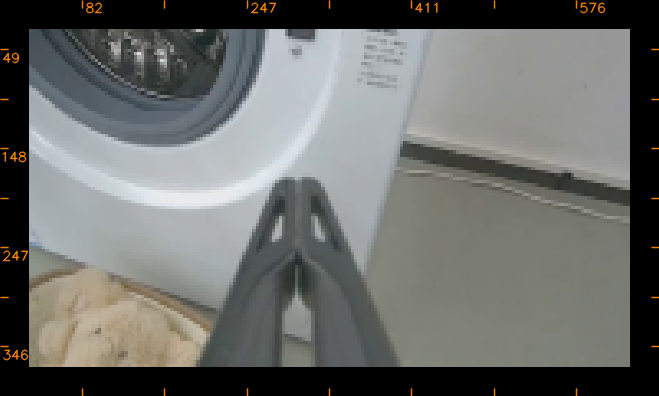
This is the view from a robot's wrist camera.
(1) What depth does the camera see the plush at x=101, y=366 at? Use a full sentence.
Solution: Judging by eye, the plush at x=101, y=366 is 0.41 m from the camera.
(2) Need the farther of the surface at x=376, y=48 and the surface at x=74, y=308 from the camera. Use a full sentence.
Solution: In terms of distance to the camera, between the surface at x=376, y=48 and the surface at x=74, y=308 the larger belongs to the surface at x=74, y=308.
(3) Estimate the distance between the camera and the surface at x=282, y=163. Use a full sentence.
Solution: Along the camera's viewing axis, the surface at x=282, y=163 is 0.39 m out.
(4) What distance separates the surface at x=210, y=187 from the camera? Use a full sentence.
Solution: Looking through the camera, the surface at x=210, y=187 is about 0.45 m away.
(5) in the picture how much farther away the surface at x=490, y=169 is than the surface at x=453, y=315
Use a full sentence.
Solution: In this image, the surface at x=490, y=169 is behind the surface at x=453, y=315 by roughly 0.25 m.
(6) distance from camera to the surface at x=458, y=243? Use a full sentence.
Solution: Judging by eye, the surface at x=458, y=243 is 0.82 m from the camera.
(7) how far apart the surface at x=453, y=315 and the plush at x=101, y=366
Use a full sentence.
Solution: The real-world distance between the surface at x=453, y=315 and the plush at x=101, y=366 is approximately 0.53 m.
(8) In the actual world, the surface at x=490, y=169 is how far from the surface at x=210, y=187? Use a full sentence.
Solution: Measured in 3D, the distance from the surface at x=490, y=169 to the surface at x=210, y=187 is 0.71 m.
